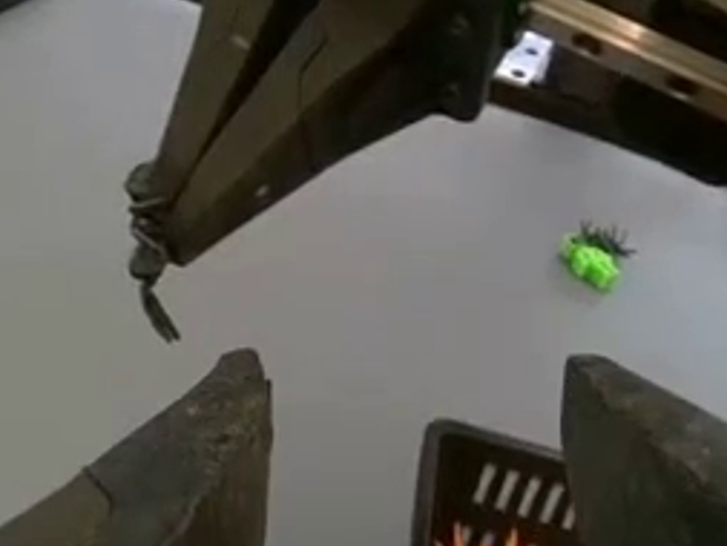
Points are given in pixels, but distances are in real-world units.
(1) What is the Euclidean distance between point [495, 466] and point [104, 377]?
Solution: 146mm
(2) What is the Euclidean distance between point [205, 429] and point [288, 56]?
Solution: 106mm
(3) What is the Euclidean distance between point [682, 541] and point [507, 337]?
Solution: 348mm
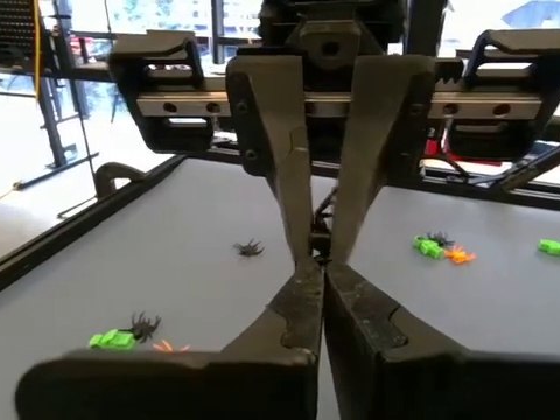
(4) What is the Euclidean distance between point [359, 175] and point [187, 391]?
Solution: 119mm
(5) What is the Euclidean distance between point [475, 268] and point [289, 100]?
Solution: 355mm
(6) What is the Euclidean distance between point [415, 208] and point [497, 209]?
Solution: 121mm
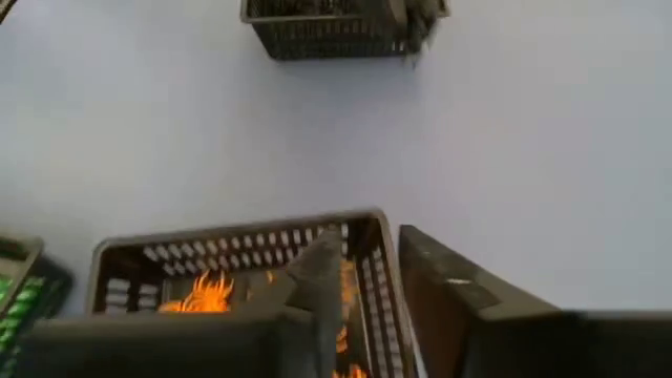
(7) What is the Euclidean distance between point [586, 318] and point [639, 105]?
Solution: 335mm
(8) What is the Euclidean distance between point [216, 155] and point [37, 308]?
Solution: 138mm
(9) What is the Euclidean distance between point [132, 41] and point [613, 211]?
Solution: 411mm
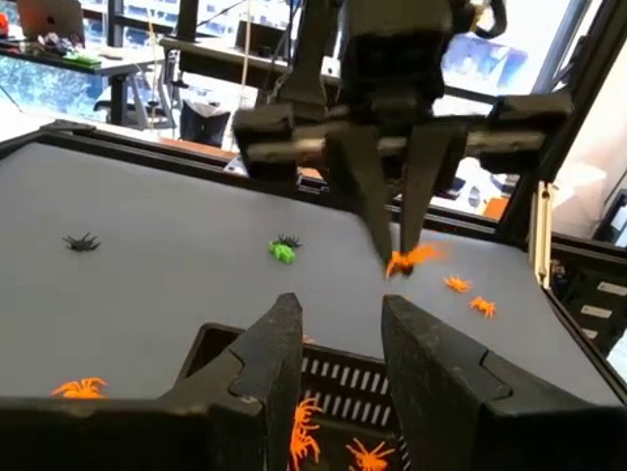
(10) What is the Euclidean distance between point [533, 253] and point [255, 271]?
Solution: 391mm
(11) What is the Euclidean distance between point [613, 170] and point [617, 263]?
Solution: 2866mm
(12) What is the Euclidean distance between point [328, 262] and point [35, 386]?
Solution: 312mm
